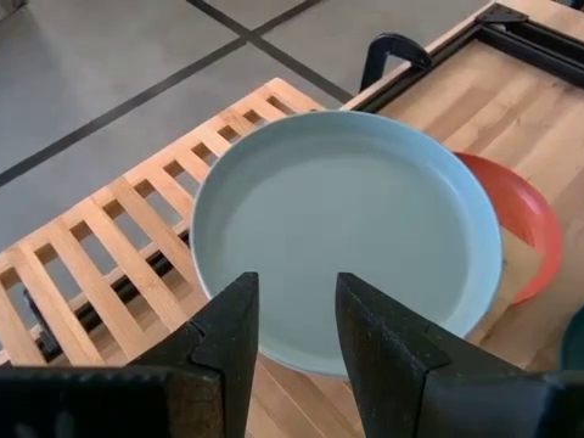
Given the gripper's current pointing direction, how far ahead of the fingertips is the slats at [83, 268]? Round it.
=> Around 14cm.
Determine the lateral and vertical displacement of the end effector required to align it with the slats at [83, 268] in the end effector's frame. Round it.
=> 13cm left, 6cm down.
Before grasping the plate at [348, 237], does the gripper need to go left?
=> No.
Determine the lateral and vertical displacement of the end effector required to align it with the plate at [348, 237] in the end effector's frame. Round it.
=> 4cm right, 4cm down.
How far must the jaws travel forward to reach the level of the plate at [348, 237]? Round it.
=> Around 14cm.
